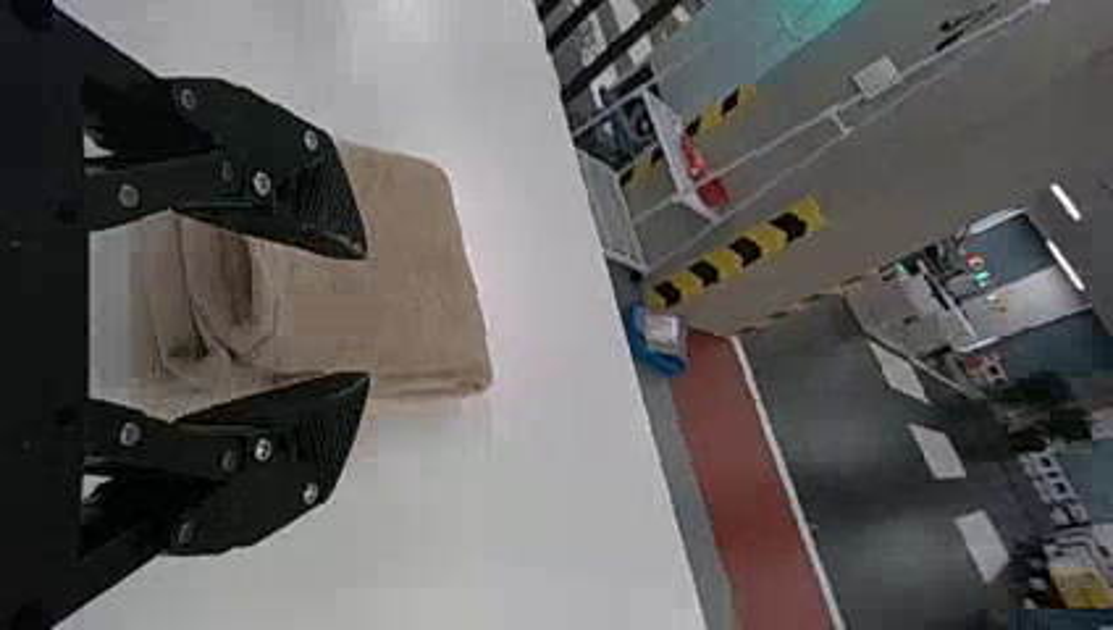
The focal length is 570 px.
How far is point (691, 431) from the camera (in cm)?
239.4
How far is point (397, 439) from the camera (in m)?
0.35
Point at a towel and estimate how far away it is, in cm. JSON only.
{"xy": [271, 316], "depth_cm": 26.1}
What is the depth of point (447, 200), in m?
0.42
